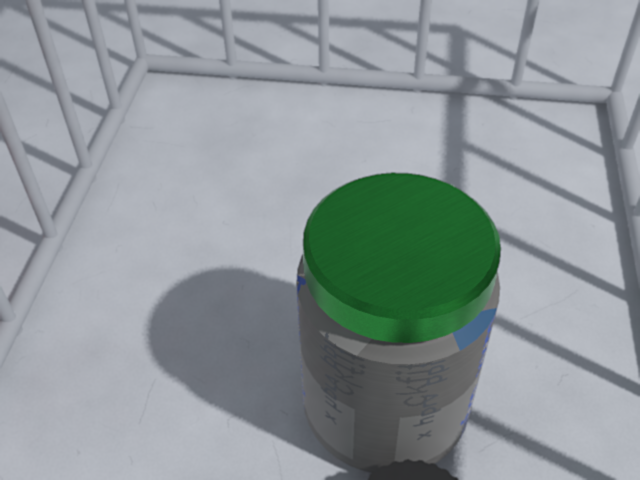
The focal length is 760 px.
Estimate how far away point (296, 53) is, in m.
0.46
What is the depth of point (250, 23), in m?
0.48
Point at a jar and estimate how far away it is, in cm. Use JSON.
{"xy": [394, 316], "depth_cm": 20.8}
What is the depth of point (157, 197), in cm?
37.7
